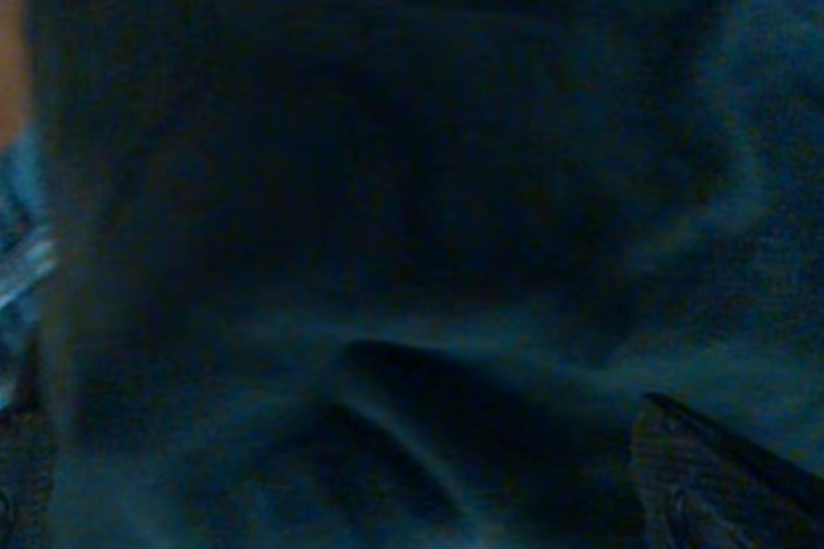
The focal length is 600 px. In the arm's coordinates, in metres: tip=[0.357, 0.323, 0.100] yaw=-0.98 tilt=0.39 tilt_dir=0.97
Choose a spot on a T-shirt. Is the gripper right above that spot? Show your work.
T-shirt: at (484, 134)
Where the gripper would land: (383, 306)
Gap right in the image ≈ 0.029 m
Gap up in the image ≈ 0.052 m
Image right, in the arm's axes = (cos(yaw), sin(yaw)) = (cos(-0.98), sin(-0.98)) = (0.557, -0.830)
Image up, in the arm's axes = (-sin(yaw), cos(yaw)) = (0.830, 0.557)
Move = gap right × image right + gap up × image up = 0.029 × (0.557, -0.830) + 0.052 × (0.830, 0.557) = (0.059, 0.005) m
Target = tip + move = (0.357, 0.323) + (0.059, 0.005) = (0.416, 0.328) m
Length of the move = √(0.059² + 0.005²) = 0.059 m
Lined up (within 0.02 m)? 0.059 ≥ 0.02, so no
